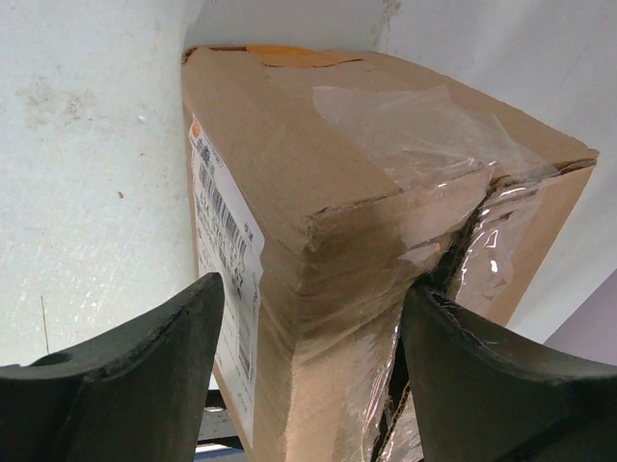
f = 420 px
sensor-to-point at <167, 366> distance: 0.09 meters
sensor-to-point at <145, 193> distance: 0.19 meters
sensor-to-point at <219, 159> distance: 0.13 meters
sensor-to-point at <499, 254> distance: 0.13 meters
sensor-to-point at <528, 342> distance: 0.08 meters
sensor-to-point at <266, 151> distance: 0.11 meters
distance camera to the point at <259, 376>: 0.13 meters
